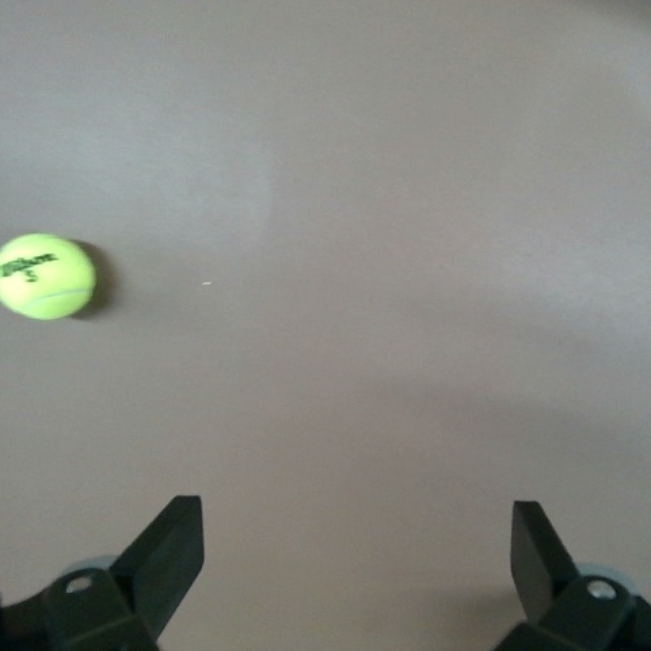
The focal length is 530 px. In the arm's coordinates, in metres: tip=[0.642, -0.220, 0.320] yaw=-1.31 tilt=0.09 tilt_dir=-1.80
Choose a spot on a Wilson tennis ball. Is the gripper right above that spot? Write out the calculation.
Wilson tennis ball: pixel (41, 274)
Where the gripper would land: (352, 353)
Gap right in the picture ≈ -0.236 m
Gap up in the picture ≈ 0.080 m
Picture right, in the arm's axes = (cos(yaw), sin(yaw)) = (cos(-1.31), sin(-1.31)) = (0.258, -0.966)
Picture up, in the arm's axes = (-sin(yaw), cos(yaw)) = (0.966, 0.258)
Move = gap right × picture right + gap up × picture up = -0.236 × (0.258, -0.966) + 0.080 × (0.966, 0.258) = (0.016, 0.249) m
New position = tip + move = (0.642, -0.220) + (0.016, 0.249) = (0.658, 0.029) m
Length of the move = √(0.016² + 0.249²) = 0.250 m
Lined up (within 0.02 m)? 0.250 ≥ 0.02, so no
